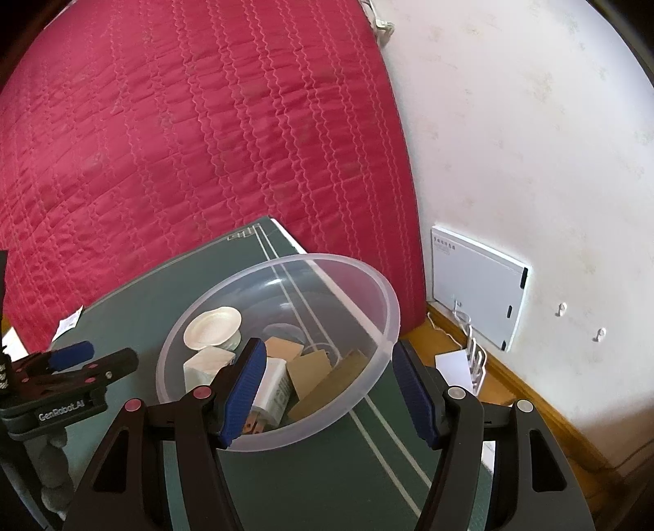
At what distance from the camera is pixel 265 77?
50.4cm

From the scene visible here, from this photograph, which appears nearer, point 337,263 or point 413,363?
point 413,363

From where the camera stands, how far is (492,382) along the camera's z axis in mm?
745

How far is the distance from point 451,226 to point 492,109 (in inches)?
16.53

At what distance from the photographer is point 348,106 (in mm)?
617

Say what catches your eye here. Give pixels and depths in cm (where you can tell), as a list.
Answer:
- white wall [531, 142]
- white box [478, 286]: 71.7 cm

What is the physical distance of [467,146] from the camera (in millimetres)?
542

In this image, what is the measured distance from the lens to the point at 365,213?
76.9 centimetres

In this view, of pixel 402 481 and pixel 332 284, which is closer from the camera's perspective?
pixel 402 481

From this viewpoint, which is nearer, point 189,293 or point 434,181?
point 189,293

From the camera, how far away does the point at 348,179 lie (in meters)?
0.708

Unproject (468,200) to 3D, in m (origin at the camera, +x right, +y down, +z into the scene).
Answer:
(0.412, -0.224, 0.636)

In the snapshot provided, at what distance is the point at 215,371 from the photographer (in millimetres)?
168

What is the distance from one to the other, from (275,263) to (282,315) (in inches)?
2.82

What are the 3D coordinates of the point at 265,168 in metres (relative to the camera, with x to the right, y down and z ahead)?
(-0.165, -0.287, 0.615)

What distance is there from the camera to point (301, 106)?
574mm

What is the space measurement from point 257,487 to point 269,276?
0.764ft

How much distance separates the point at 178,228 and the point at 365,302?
22.52 inches
